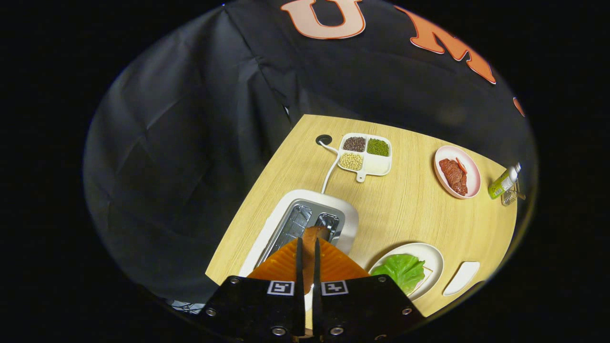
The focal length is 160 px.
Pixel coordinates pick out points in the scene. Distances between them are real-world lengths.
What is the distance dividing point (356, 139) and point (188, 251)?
976 millimetres

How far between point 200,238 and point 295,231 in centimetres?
75.6

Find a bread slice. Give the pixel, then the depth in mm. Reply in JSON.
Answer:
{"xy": [316, 235], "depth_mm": 148}

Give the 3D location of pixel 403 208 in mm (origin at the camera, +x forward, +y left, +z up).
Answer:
(341, -240, -90)

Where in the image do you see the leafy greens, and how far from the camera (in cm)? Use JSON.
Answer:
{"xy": [401, 269], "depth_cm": 23.4}

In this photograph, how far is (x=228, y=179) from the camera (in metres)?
0.860

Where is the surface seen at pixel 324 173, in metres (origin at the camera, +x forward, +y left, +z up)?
(0.454, -0.045, 0.015)

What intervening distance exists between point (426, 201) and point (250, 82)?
0.932 meters

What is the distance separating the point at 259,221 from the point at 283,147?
1.023 feet

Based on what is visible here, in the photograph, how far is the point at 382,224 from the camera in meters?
0.333

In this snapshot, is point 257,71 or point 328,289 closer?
point 328,289

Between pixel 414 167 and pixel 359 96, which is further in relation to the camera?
pixel 359 96

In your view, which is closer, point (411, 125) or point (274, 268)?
point (274, 268)

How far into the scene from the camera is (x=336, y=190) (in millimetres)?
414

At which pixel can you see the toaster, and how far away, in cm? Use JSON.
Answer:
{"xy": [350, 217], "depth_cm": 19.8}

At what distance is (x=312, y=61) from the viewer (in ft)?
1.715

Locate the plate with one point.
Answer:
[434, 257]

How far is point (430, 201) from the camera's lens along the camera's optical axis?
12.84 inches

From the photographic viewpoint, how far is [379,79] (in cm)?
45.7

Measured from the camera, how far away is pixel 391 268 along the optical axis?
0.243 metres

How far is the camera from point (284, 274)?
0.083m
